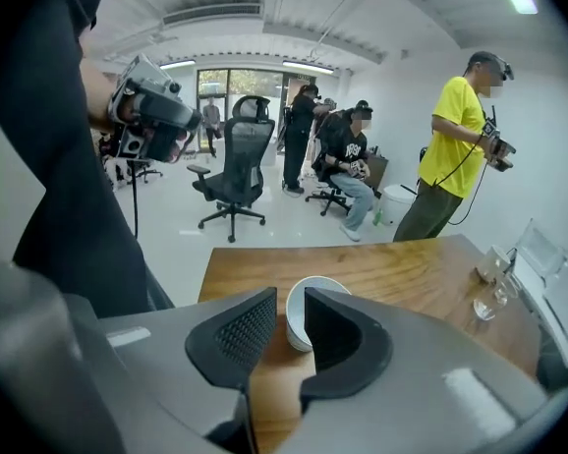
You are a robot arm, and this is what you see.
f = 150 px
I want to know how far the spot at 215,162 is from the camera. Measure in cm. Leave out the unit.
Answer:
300
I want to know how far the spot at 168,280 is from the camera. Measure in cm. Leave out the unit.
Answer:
96
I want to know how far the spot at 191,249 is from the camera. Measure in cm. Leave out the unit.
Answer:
121
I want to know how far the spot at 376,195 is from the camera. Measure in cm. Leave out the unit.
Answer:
248
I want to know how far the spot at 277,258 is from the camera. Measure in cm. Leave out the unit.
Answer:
29
